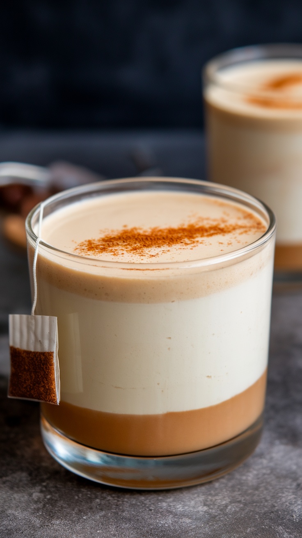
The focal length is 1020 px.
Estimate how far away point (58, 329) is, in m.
0.33
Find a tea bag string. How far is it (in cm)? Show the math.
Location: (35, 258)
Edge pixels: (32, 315), (42, 201)
Size in the image = √((42 - 32)² + (315 - 201)²) = 114 px
True size ≈ 3.7 cm
Distance = focal length · true size / size in the image = 1020 · 3.7 / 114 = 33.1 cm
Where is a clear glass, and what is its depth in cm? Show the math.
Location: (138, 352)
Edge pixels: (149, 488), (164, 178)
Size in the image = √((164 - 149)² + (488 - 178)²) = 310 px
True size ≈ 10.0 cm
Distance = focal length · true size / size in the image = 1020 · 10.0 / 310 = 32.9 cm
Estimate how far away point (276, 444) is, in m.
0.37
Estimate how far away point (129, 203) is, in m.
0.38
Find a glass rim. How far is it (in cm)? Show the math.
Location: (159, 181)
Edge pixels: (25, 222), (275, 219)
Size in the image = √((275 - 25)² + (222 - 219)²) = 250 px
True size ≈ 8.9 cm
Distance = focal length · true size / size in the image = 1020 · 8.9 / 250 = 36.3 cm
